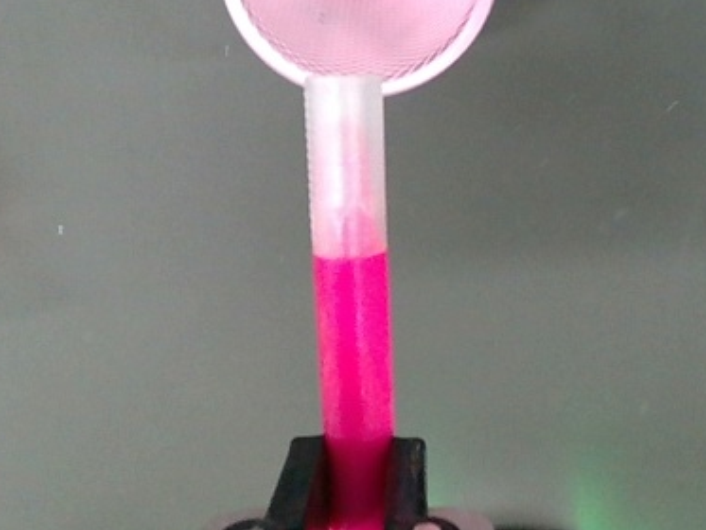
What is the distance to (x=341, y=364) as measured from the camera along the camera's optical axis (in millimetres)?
145

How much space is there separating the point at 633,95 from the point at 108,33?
0.854 ft

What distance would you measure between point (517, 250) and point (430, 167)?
0.08m

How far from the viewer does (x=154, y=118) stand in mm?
384

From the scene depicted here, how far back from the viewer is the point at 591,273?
0.44m

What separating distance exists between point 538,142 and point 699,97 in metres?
0.08

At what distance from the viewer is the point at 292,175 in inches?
15.91

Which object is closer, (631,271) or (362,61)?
(362,61)

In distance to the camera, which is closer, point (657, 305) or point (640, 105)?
point (640, 105)

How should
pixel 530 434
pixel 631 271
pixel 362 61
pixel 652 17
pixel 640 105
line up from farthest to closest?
pixel 530 434 → pixel 631 271 → pixel 640 105 → pixel 652 17 → pixel 362 61

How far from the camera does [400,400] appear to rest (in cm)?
53.0

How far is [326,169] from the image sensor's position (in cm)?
14.1

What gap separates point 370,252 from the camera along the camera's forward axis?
14.3cm

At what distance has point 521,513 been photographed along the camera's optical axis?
62.8cm

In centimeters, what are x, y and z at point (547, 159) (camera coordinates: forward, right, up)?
(38.9, 10.6, 5.7)

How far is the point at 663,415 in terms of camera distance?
20.93 inches

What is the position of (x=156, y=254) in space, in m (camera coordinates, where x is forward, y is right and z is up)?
(0.446, -0.117, 0.007)

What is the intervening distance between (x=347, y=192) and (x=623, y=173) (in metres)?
0.29

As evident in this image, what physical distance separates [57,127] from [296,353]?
0.678 ft

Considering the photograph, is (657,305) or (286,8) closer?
(286,8)

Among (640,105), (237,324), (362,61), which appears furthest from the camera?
(237,324)

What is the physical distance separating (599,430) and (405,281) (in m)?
0.21

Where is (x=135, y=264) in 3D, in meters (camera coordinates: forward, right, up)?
(0.453, -0.131, 0.001)
